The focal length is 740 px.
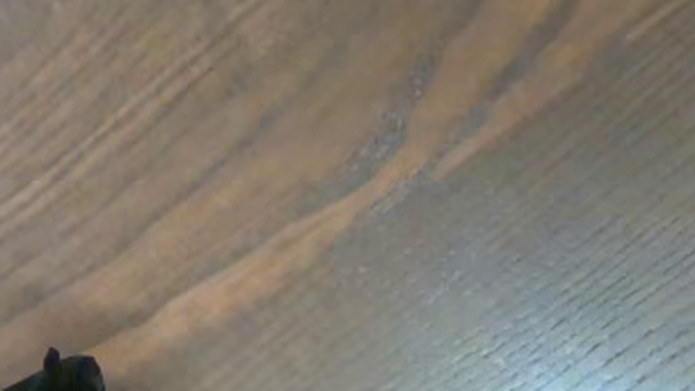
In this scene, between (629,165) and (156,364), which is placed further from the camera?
(156,364)

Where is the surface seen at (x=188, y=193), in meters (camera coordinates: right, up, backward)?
(-0.055, 0.001, -0.279)

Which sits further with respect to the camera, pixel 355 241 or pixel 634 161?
pixel 355 241

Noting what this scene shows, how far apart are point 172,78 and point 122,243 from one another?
6.4 cm

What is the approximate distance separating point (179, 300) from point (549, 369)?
13.5cm

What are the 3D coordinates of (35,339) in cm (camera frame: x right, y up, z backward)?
(-11.6, -5.4, -30.9)

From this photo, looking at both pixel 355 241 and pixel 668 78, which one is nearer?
pixel 668 78

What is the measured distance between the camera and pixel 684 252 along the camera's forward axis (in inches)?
8.65

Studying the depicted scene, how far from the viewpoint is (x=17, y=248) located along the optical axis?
308mm

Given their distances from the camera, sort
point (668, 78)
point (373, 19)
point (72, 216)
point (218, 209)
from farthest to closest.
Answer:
1. point (72, 216)
2. point (218, 209)
3. point (373, 19)
4. point (668, 78)

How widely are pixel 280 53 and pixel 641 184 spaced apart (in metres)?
0.129

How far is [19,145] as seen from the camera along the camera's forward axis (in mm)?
302

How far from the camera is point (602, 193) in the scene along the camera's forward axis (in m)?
0.227

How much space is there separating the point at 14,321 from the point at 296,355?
116mm

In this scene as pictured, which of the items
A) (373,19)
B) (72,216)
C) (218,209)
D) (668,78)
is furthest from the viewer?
(72,216)

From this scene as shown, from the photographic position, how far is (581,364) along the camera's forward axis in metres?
0.235

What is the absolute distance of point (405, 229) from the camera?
0.251 metres

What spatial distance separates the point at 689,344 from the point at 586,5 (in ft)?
0.367

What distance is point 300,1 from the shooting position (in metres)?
0.256

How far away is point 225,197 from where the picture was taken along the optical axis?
0.274m

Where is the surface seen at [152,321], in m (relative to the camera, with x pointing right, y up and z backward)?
(-0.069, -0.045, -0.290)

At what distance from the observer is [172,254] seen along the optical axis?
28.4 centimetres

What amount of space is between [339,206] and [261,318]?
0.050 meters
